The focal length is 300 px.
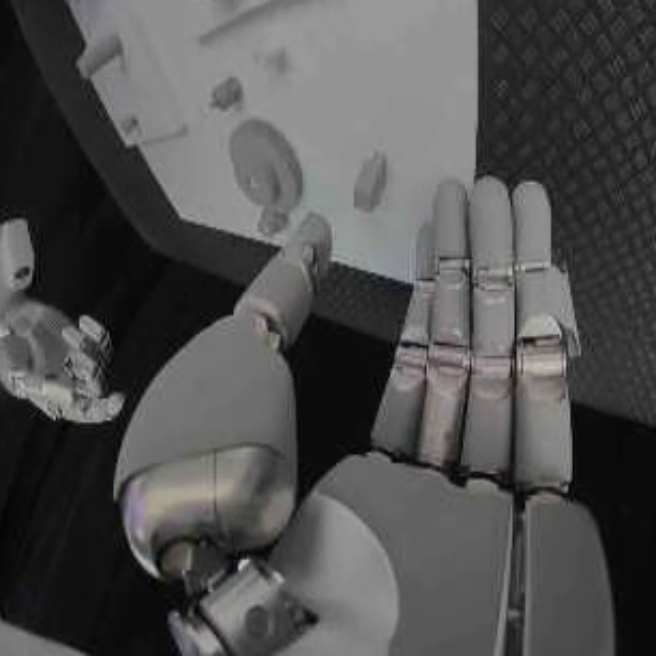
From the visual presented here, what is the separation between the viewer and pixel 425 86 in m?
0.10

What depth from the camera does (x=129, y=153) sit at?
345 mm

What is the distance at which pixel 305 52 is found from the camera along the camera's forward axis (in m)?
0.12

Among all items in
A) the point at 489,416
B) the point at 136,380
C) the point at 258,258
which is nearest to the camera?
the point at 489,416

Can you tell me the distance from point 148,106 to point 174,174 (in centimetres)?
9.8

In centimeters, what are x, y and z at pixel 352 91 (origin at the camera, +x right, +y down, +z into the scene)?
(1.1, -9.4, 12.5)

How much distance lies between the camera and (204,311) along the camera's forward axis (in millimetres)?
1063

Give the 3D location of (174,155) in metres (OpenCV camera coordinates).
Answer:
(-0.166, -0.142, 0.265)

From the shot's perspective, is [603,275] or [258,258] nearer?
[603,275]

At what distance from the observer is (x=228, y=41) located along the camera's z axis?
5.33 inches

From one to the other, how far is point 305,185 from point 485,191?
5.20 inches

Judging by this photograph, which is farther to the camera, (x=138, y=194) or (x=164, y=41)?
(x=138, y=194)

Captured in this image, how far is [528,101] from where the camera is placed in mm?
86

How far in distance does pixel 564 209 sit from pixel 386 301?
0.16 meters

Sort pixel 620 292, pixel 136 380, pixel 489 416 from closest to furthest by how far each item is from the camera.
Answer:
pixel 489 416 < pixel 620 292 < pixel 136 380

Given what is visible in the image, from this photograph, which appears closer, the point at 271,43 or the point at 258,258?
the point at 271,43

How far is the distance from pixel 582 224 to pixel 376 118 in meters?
0.11

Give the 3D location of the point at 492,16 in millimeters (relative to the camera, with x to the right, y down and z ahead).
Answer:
(60, -94, 72)

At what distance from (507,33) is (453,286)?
8.4 cm

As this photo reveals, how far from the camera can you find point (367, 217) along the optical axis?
0.18m

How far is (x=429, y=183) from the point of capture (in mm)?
140

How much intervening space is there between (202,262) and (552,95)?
1.704 ft

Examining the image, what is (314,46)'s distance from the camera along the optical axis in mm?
116
